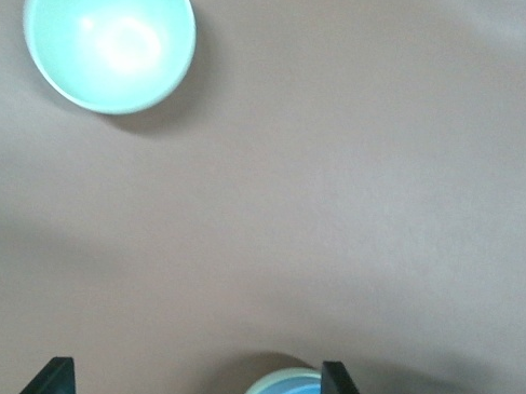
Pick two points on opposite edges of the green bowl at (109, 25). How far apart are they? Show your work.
Real size ≈ 13.7 cm
Opposite edges: (25, 37), (194, 37)
Apparent size = 194 - 25 = 169 px
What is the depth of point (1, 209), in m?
0.397
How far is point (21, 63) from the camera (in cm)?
38.8
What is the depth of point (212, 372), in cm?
42.1
